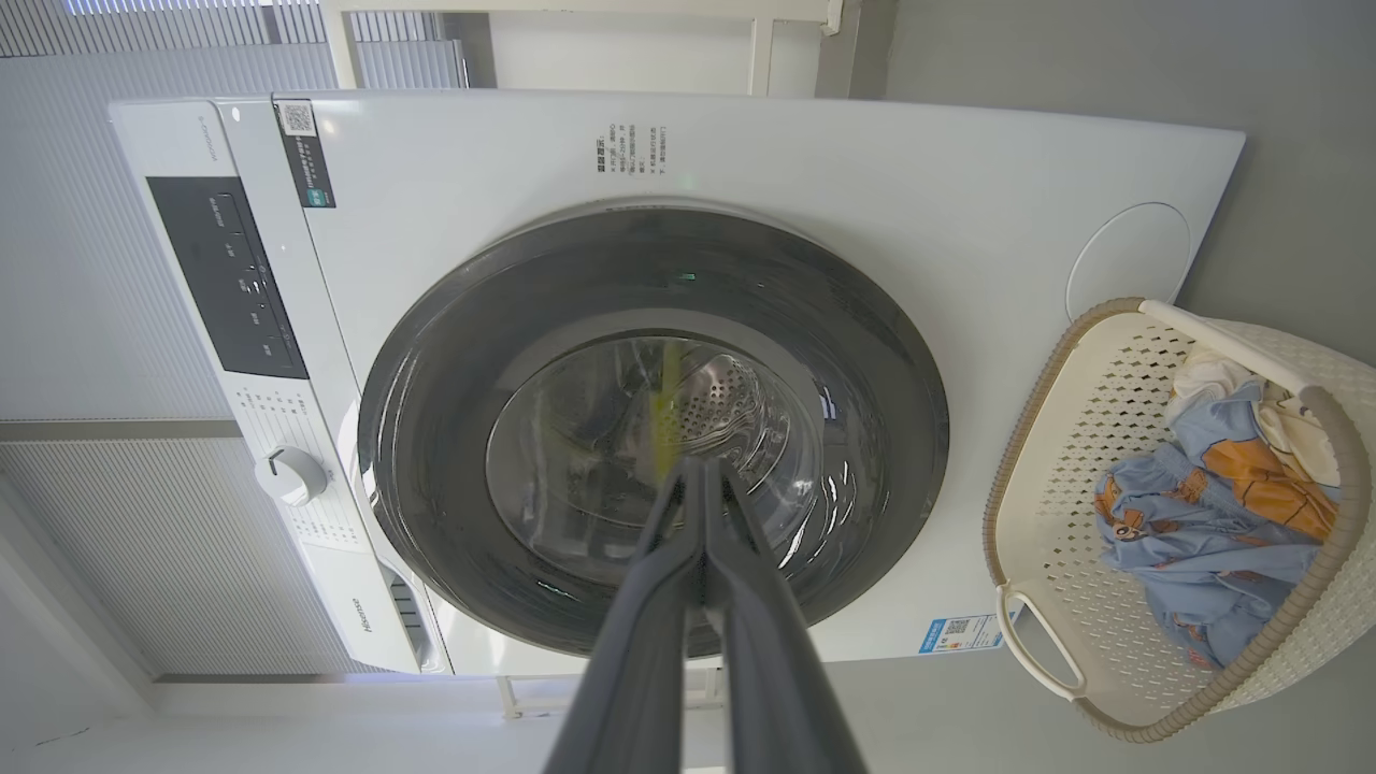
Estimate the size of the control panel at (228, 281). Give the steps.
Physical size ≈ 14.7 cm
Edge pixels: (192, 176), (261, 375)
Size in the image = √((261 - 192)² + (375 - 176)²) = 211 px
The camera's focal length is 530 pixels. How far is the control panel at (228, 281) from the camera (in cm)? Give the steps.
Depth = focal length × physical size / size in the image = 530 × 14.7 / 211 = 36.9 cm
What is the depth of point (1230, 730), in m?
0.39
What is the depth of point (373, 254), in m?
0.37
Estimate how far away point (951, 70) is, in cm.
79.9
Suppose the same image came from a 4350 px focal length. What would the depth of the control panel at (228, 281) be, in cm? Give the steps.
Depth = focal length × physical size / size in the image = 4350 × 14.7 / 211 = 303.1 cm
